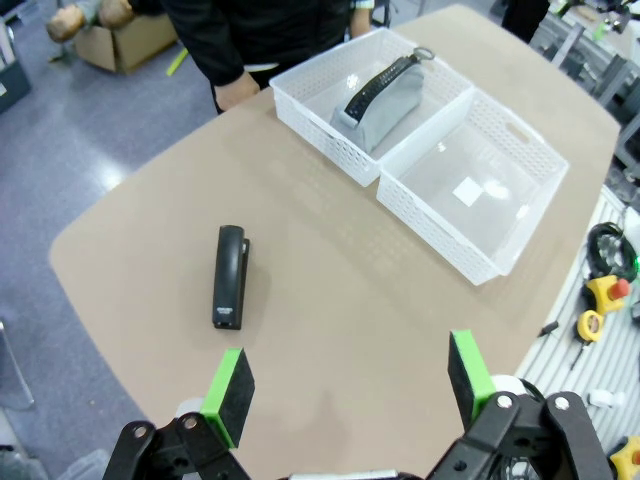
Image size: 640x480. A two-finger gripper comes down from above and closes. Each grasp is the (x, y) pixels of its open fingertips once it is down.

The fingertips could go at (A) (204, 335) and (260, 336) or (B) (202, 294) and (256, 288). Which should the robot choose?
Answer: B

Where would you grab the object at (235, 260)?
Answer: [[210, 279], [251, 281]]

